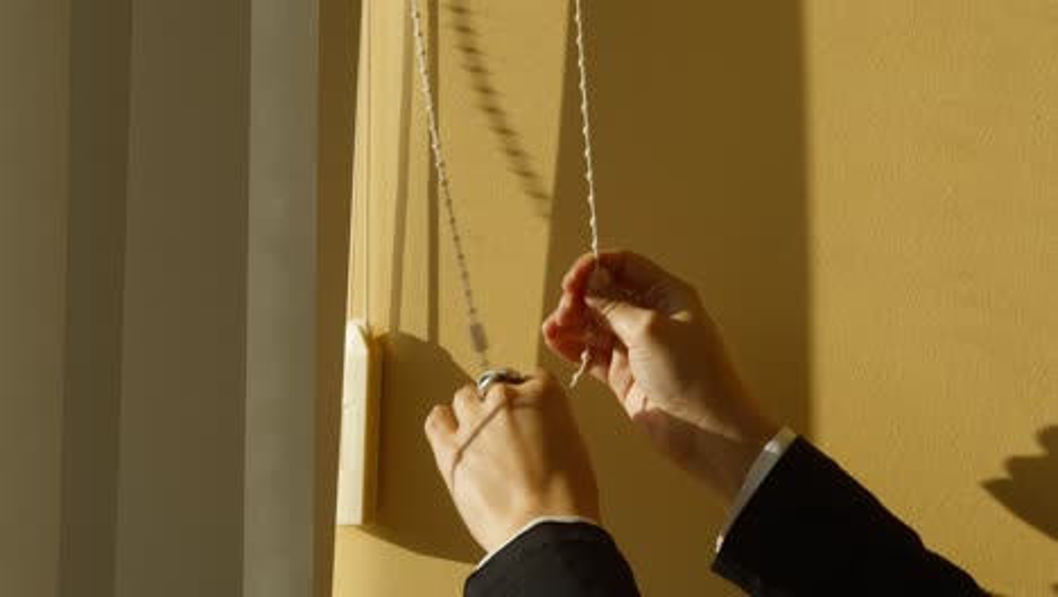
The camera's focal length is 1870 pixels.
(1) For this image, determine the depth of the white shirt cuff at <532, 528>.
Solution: 42.8 inches
